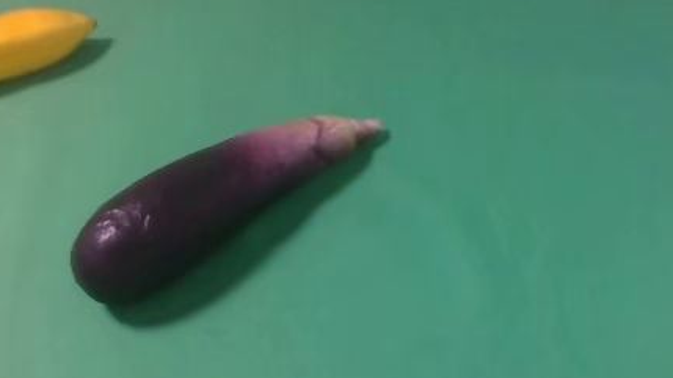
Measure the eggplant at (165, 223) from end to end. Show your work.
Actual size ≈ 15.1 cm
Endpoints: (77, 282), (326, 116)
Apparent size = √((326 − 77)² + (282 − 116)²) = 299 px
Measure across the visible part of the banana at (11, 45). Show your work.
Actual size ≈ 3.3 cm
Endpoints: (4, 14), (18, 75)
Apparent size = √((18 − 4)² + (75 − 14)²) = 63 px
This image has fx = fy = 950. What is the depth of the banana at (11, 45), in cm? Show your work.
Depth = focal length × actual size ÷ apparent size = 950 × 3.3 ÷ 63 = 49.8 cm
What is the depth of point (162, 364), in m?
0.427
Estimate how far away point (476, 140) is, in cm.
53.5
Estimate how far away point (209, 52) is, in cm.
57.5
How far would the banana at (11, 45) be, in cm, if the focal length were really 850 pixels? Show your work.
Depth = focal length × actual size ÷ apparent size = 850 × 3.3 ÷ 63 = 44.5 cm
